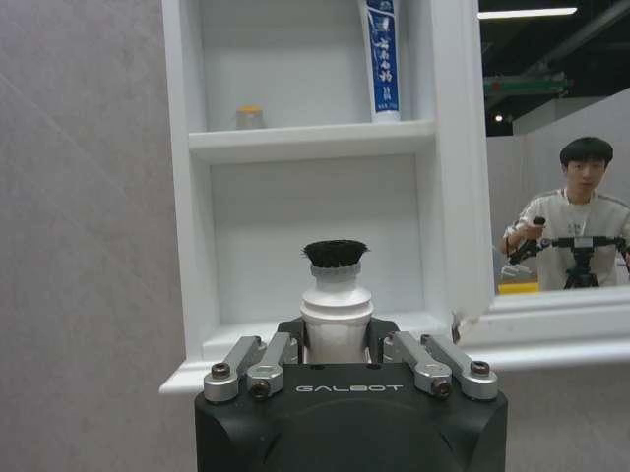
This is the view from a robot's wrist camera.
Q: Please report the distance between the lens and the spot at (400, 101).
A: Approx. 48.0 centimeters.
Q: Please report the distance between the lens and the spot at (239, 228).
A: Approx. 49.1 centimeters.
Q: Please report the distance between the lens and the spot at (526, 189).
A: Approx. 42.6 centimeters.
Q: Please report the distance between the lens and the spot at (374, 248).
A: Approx. 49.8 centimeters.
